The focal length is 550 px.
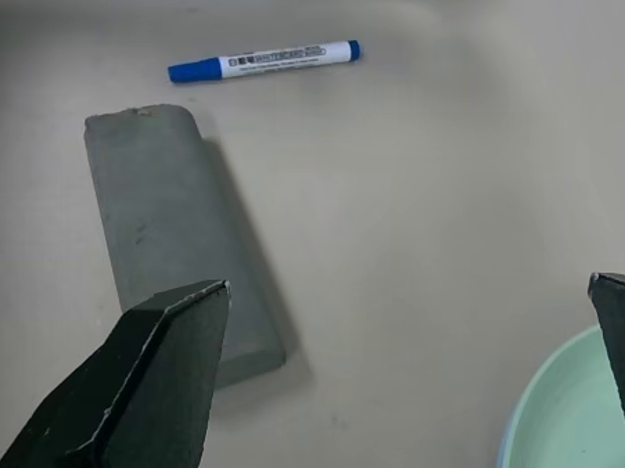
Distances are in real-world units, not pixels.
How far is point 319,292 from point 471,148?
0.13m

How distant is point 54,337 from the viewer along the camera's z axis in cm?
22.2

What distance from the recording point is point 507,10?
40.0 cm

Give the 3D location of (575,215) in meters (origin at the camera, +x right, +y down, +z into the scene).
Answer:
(0.145, -0.010, 0.290)

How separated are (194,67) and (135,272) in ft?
0.44

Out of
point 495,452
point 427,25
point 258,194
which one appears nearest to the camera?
point 495,452

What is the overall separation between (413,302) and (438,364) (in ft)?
0.10

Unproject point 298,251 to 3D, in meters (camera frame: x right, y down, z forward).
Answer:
(-0.006, 0.008, 0.258)

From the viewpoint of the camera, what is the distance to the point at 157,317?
7.9cm

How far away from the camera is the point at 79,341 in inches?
8.74

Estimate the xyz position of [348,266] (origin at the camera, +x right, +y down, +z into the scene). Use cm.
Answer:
(1.7, 1.5, 25.5)

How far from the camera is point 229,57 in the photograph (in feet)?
1.03

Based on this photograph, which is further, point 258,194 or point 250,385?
point 258,194

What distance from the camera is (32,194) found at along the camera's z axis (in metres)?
0.26

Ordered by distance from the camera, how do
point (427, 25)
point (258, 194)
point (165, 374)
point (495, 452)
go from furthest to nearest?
1. point (427, 25)
2. point (258, 194)
3. point (495, 452)
4. point (165, 374)

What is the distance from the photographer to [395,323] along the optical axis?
0.786 feet

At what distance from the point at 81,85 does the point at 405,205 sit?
0.19 m

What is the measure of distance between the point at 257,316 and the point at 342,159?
11.1 cm

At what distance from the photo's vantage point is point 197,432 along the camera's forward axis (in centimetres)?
8.8

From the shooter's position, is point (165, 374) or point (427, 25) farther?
point (427, 25)

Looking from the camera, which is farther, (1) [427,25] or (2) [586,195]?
(1) [427,25]

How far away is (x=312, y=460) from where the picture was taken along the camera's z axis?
202mm

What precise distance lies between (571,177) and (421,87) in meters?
0.10
